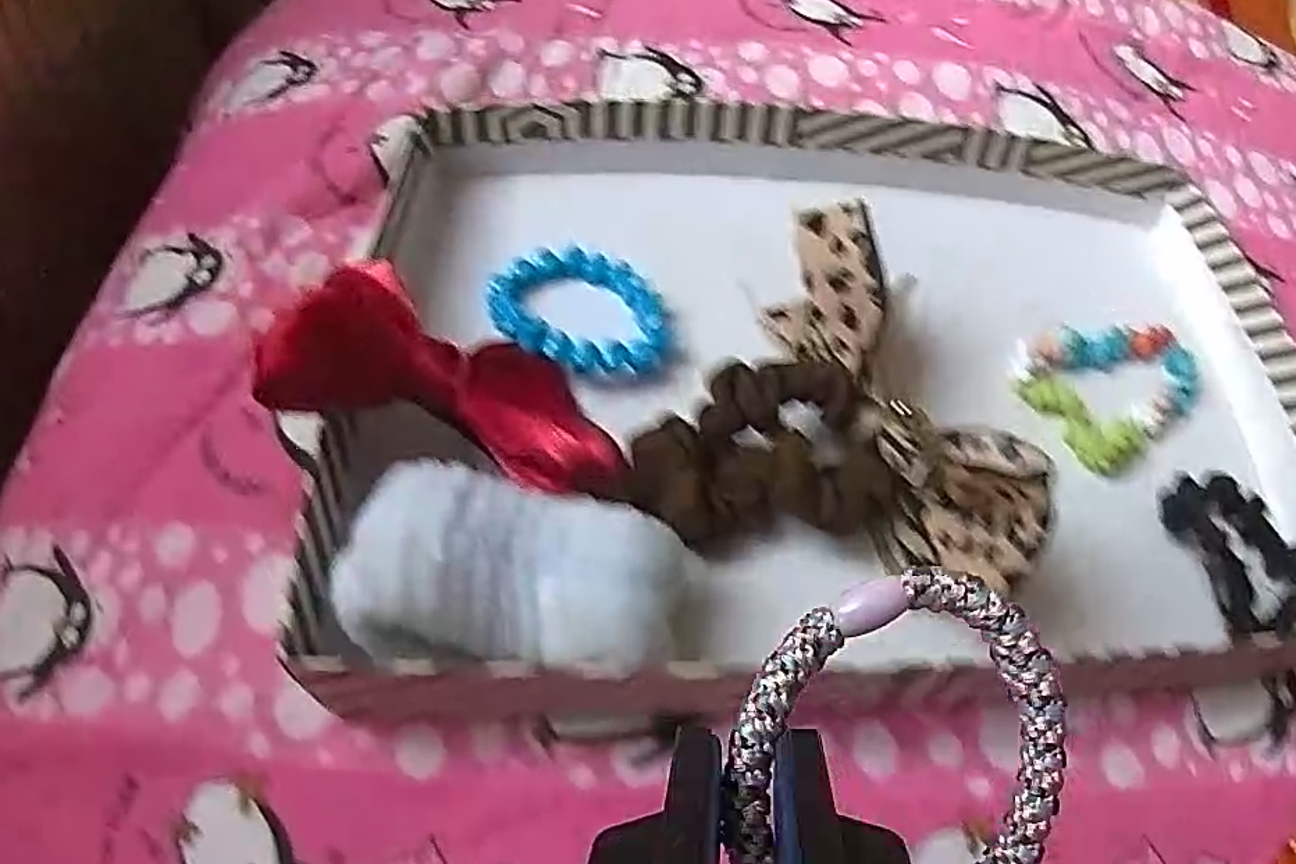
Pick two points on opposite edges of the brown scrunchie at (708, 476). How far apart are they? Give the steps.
Real size ≈ 6.9 cm
Edge pixels: (630, 463), (865, 441)
Apparent size = √((865 − 630)² + (463 − 441)²) = 236 px
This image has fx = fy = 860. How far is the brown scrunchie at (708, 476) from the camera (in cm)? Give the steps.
Distance = focal length × real size ÷ apparent size = 860 × 6.9 ÷ 236 = 25.1 cm
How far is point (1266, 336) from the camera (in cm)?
28.7
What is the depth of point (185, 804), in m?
0.189
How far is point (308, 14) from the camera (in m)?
0.353
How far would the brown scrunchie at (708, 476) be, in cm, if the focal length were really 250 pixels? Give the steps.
Distance = focal length × real size ÷ apparent size = 250 × 6.9 ÷ 236 = 7.3 cm
